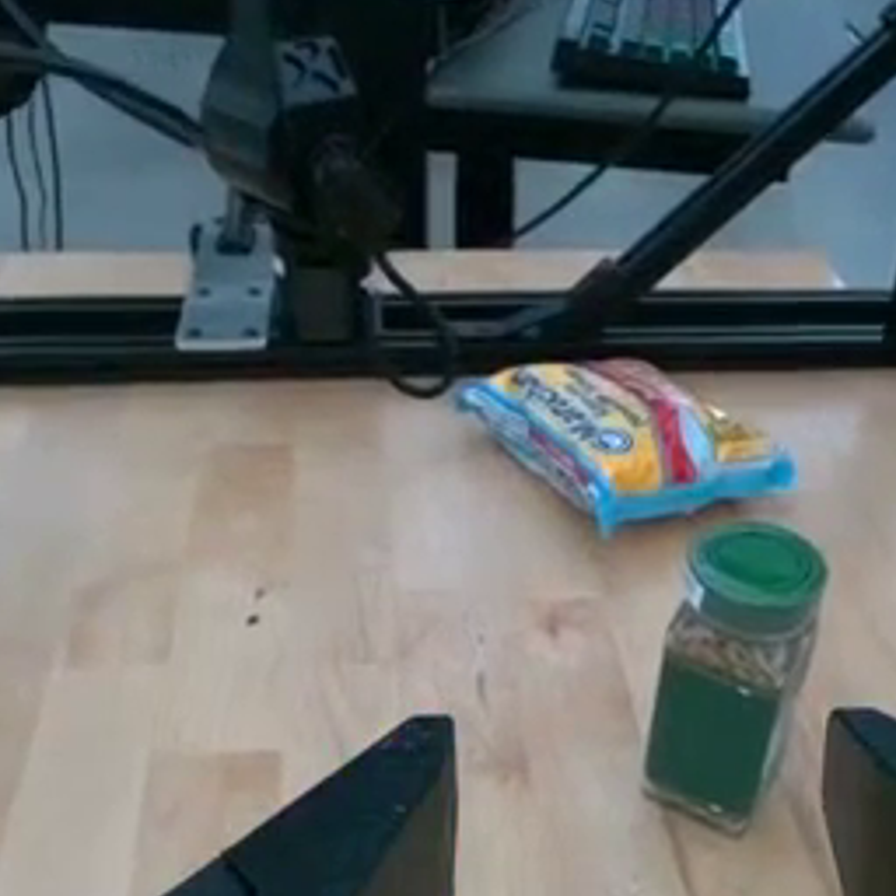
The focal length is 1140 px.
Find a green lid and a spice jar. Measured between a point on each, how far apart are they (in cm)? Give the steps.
Green lid: pixel (754, 561), depth ~ 36.4 cm
Spice jar: pixel (740, 638), depth ~ 35.8 cm
Offset across the image ~ 2.5 cm
Depth offset = 36.4 - 35.8 = 0.6 cm
Distance = sqrt(offset across the image**2 + depth offset**2) = sqrt(2.5**2 + 0.6**2) = 2.6 cm
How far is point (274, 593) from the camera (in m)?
0.503
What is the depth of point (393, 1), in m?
0.853
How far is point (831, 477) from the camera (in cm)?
59.8
